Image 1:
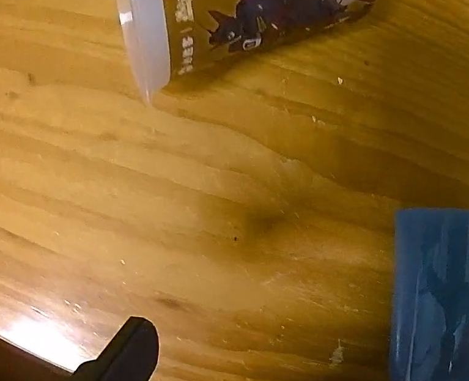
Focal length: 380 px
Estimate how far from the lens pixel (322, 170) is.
Around 187 mm.
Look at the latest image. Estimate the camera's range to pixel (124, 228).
181 mm.
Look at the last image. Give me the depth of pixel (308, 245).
The camera is 183 mm from pixel (308, 245).
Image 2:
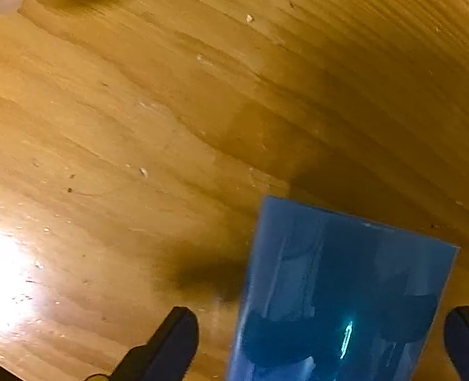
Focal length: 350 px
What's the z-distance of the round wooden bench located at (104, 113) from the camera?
Looks like 128 mm.
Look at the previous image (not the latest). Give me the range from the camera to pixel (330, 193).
Looks like 186 mm.
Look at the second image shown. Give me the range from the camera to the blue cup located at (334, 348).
Maybe 85 mm.
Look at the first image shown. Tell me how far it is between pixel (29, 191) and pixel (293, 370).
I get 168 mm.
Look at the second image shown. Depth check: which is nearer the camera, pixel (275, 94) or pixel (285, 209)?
Pixel (285, 209) is closer to the camera.
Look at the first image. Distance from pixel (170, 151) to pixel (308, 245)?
About 83 mm.
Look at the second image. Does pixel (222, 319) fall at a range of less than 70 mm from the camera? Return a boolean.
False
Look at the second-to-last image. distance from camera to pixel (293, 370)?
Around 177 mm.
